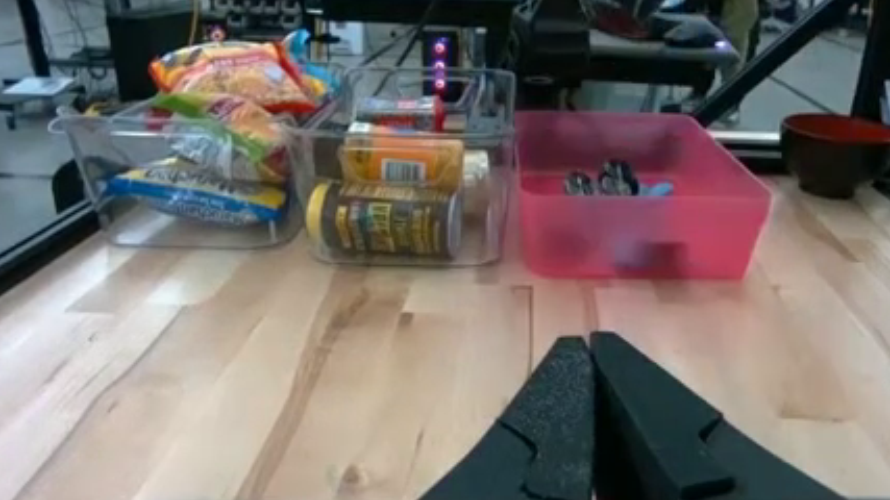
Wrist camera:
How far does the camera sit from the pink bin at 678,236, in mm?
494 millimetres
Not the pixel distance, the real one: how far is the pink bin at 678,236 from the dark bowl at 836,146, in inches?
10.0 inches
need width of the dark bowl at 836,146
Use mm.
101 millimetres
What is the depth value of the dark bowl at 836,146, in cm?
64.3 centimetres
